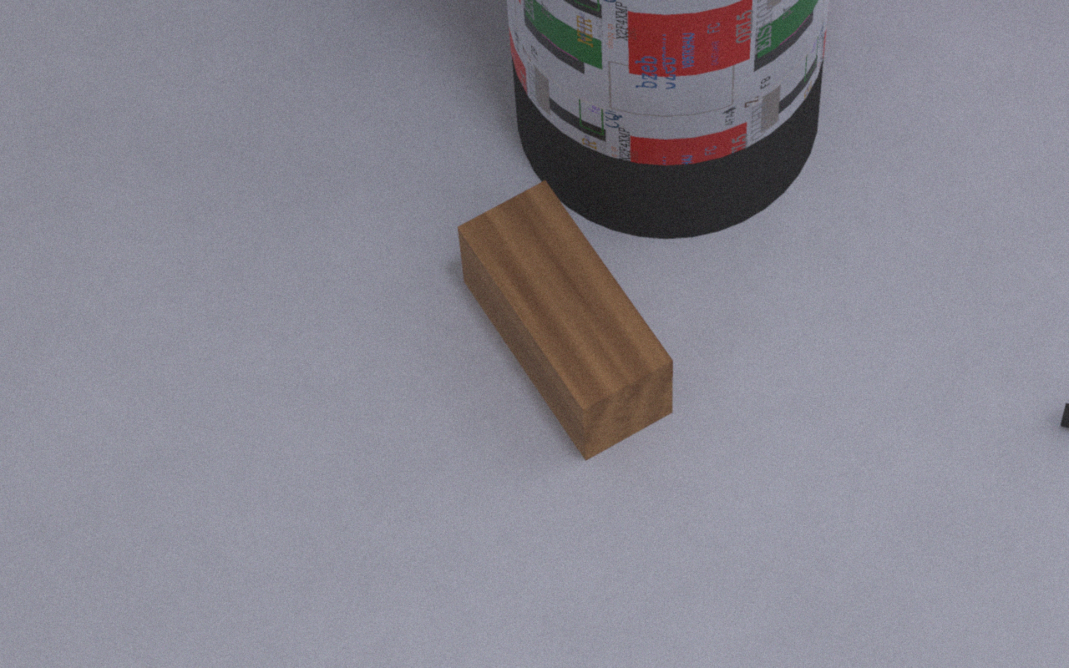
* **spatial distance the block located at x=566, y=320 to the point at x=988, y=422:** 120 millimetres.
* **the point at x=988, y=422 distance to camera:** 808 millimetres.
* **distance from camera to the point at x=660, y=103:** 777 millimetres.
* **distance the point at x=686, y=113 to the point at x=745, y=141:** 28 millimetres.
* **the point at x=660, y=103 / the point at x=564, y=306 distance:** 61 millimetres.
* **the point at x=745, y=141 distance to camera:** 803 millimetres.
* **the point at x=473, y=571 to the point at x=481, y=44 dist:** 170 millimetres.
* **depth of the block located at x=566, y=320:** 793 millimetres.
